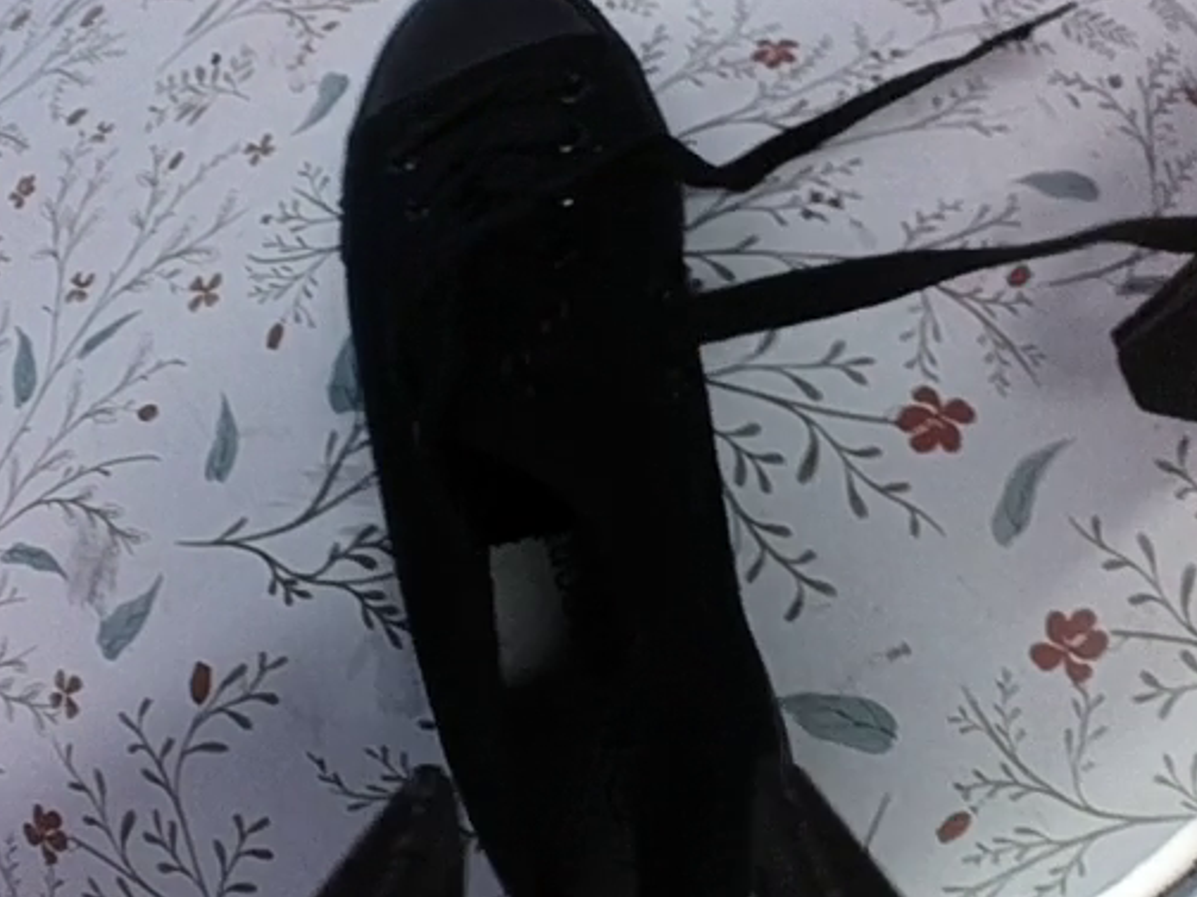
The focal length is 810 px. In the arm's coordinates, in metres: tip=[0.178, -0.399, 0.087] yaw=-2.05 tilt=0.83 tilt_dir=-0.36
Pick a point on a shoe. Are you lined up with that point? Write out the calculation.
Shoe: at (541, 427)
Going straight down, the gripper lands at: (653, 759)
Error right in the image ≈ -0.023 m
Error up in the image ≈ 0.072 m
Image right, in the arm's axes = (cos(yaw), sin(yaw)) = (cos(-2.05), sin(-2.05)) = (-0.461, -0.887)
Image up, in the arm's axes = (-sin(yaw), cos(yaw)) = (0.887, -0.461)
Move = error right × image right + error up × image up = -0.023 × (-0.461, -0.887) + 0.072 × (0.887, -0.461) = (0.074, -0.013) m
Target = tip + move = (0.178, -0.399) + (0.074, -0.013) = (0.252, -0.412) m
Distance to move = √(0.074² + (-0.013)²) = 0.075 m
Lined up (within 0.02 m)? 0.075 ≥ 0.02, so no
